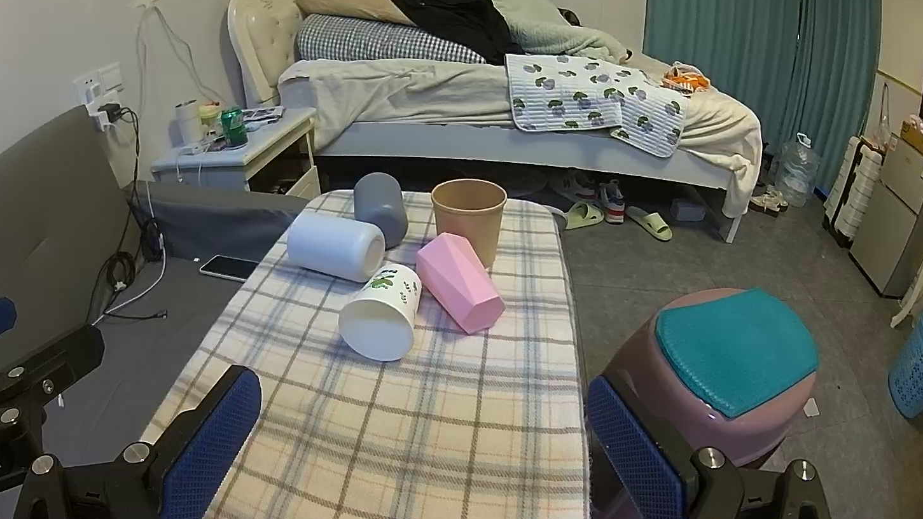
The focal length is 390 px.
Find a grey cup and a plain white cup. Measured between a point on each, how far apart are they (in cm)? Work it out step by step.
Grey cup: pixel (378, 193), depth ~ 51.8 cm
Plain white cup: pixel (378, 319), depth ~ 34.8 cm
Difference in the image plane ~ 14.3 cm
Depth difference = 51.8 - 34.8 = 17.0 cm
Total distance = sqrt(difference in the image plane**2 + depth difference**2) = sqrt(14.3**2 + 17.0**2) = 22.2 cm
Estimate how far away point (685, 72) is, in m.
1.322
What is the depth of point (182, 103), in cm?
100.3
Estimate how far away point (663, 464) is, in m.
0.064
